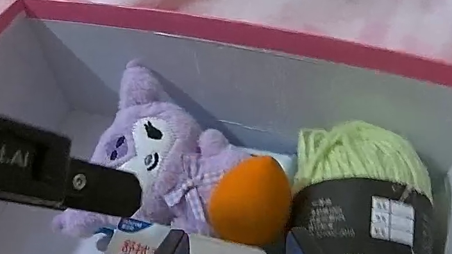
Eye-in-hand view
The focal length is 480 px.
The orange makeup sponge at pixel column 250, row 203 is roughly 3.7 centimeters across.
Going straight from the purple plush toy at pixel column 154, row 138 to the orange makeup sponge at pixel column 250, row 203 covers 7.4 centimeters.
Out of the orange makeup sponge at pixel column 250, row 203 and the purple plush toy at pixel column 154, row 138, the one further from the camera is the purple plush toy.
